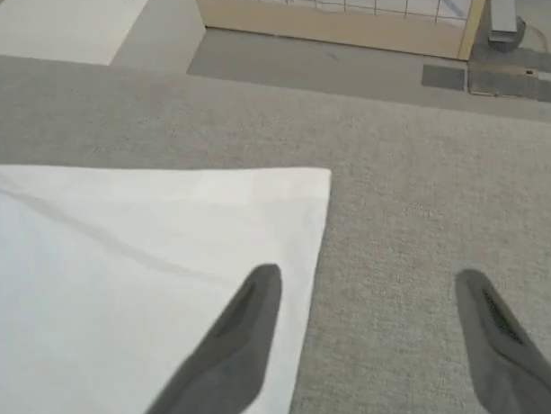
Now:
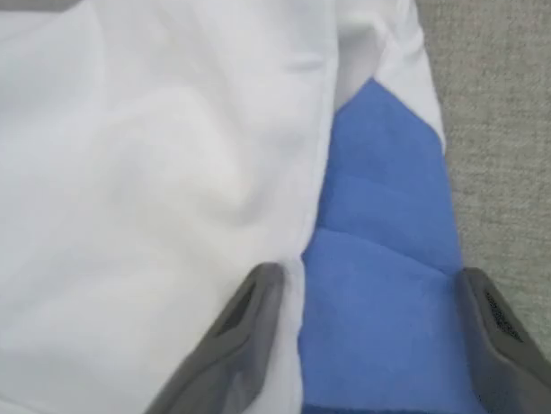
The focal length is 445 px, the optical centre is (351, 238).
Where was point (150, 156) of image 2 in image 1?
out of view
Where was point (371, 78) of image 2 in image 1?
out of view
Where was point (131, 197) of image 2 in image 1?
out of view
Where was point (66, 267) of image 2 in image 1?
out of view
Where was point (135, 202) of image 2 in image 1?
out of view
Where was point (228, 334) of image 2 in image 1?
on the gripper
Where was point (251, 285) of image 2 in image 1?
on the gripper
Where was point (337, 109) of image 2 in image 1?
out of view
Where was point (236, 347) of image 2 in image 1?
on the gripper
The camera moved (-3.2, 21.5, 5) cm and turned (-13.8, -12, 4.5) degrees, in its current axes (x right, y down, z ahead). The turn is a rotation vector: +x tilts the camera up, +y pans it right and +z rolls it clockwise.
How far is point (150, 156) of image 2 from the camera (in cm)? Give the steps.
Match in image 1: out of view, so can't triangulate
Depth: about 12.3 cm
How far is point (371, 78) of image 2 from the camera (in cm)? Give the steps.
Match in image 1: out of view, so can't triangulate
Depth: about 11.0 cm
